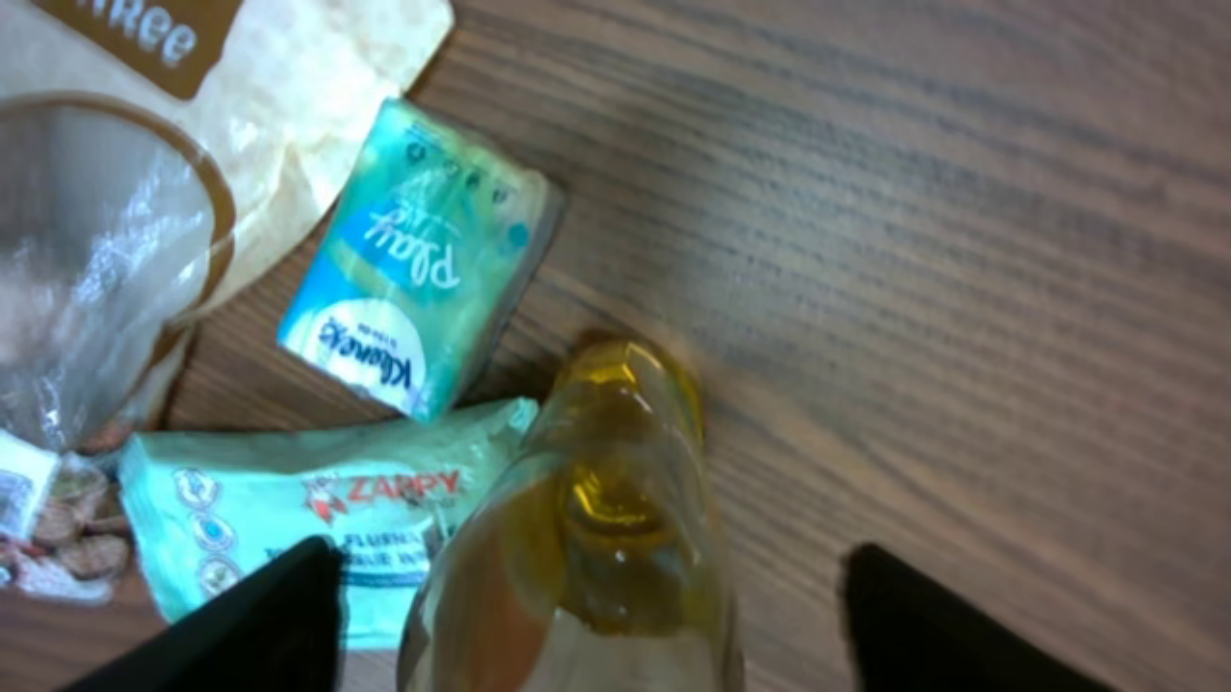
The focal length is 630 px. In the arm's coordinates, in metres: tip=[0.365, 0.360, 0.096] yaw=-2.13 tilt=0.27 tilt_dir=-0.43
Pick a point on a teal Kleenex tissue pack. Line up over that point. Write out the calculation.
Teal Kleenex tissue pack: at (414, 260)
Going straight down, the gripper lands at: (623, 402)
Gap right in the image ≈ -0.055 m
Gap up in the image ≈ 0.044 m
Image right, in the arm's axes = (cos(yaw), sin(yaw)) = (cos(-2.13), sin(-2.13)) = (-0.531, -0.848)
Image up, in the arm's axes = (-sin(yaw), cos(yaw)) = (0.848, -0.531)
Move = gap right * image right + gap up * image up = -0.055 * (-0.531, -0.848) + 0.044 * (0.848, -0.531) = (0.067, 0.023) m
Goal = tip + move = (0.365, 0.360) + (0.067, 0.023) = (0.432, 0.383) m
Length of the move = sqrt(0.067^2 + 0.023^2) = 0.071 m
Lined up before the move (within 0.02 m)? 0.071 >= 0.02, so no
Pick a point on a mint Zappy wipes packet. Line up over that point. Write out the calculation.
Mint Zappy wipes packet: at (329, 508)
Going straight down, the gripper lands at: (623, 402)
Gap right in the image ≈ -0.082 m
Gap up in the image ≈ -0.027 m
Image right, in the arm's axes = (cos(yaw), sin(yaw)) = (cos(-2.13), sin(-2.13)) = (-0.531, -0.848)
Image up, in the arm's axes = (-sin(yaw), cos(yaw)) = (0.848, -0.531)
Move = gap right * image right + gap up * image up = -0.082 * (-0.531, -0.848) + (-0.027) * (0.848, -0.531) = (0.021, 0.084) m
Goal = tip + move = (0.365, 0.360) + (0.021, 0.084) = (0.386, 0.444) m
Length of the move = sqrt(0.021^2 + 0.084^2) = 0.087 m
Lined up before the move (within 0.02 m)? 0.087 >= 0.02, so no
